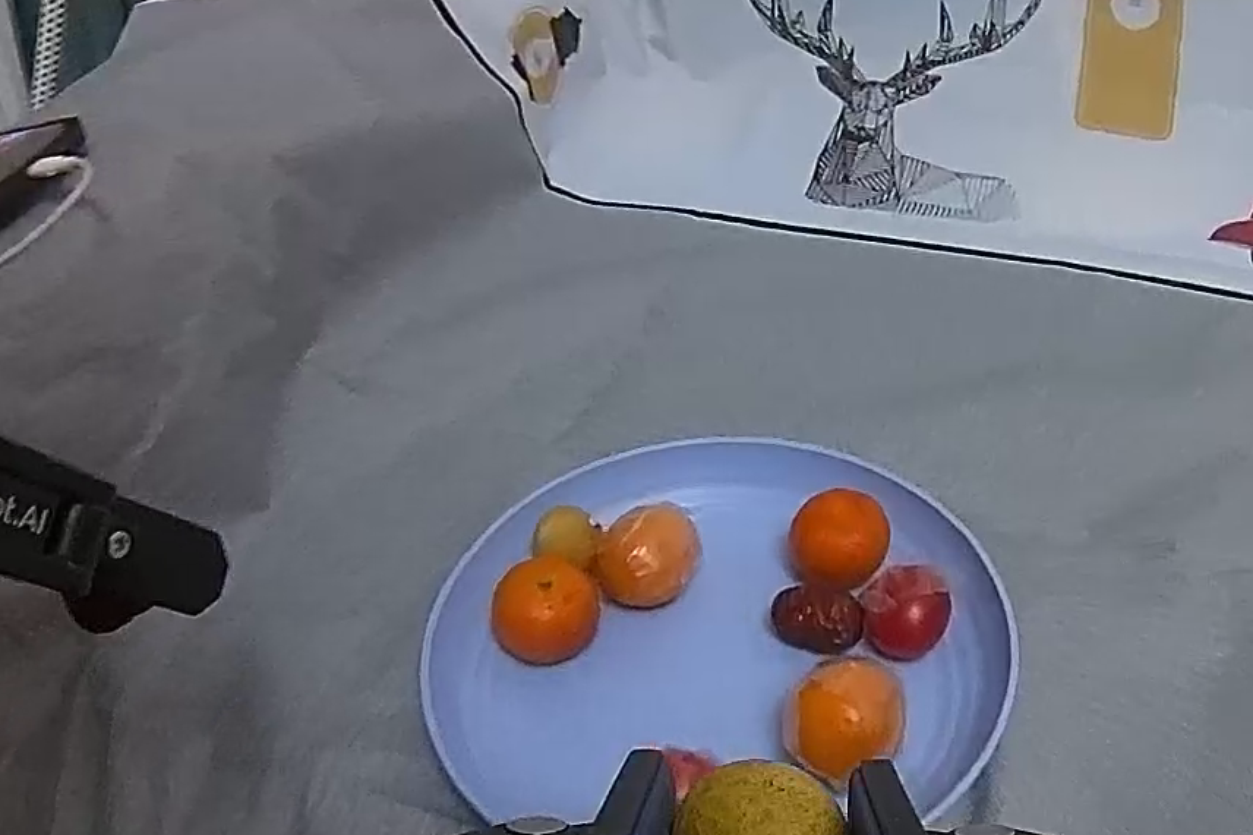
the red fruit located at [906, 605], width
In meters, please. 0.030
Who's farther from the camera here, the round yellow-green fruit located at [760, 829] or the blue plate? blue plate
how far apart the round yellow-green fruit located at [760, 829] and the blue plate located at [696, 671]
In meters, please. 0.253
Camera distance of the red fruit located at [906, 605]? In meters, please. 0.368
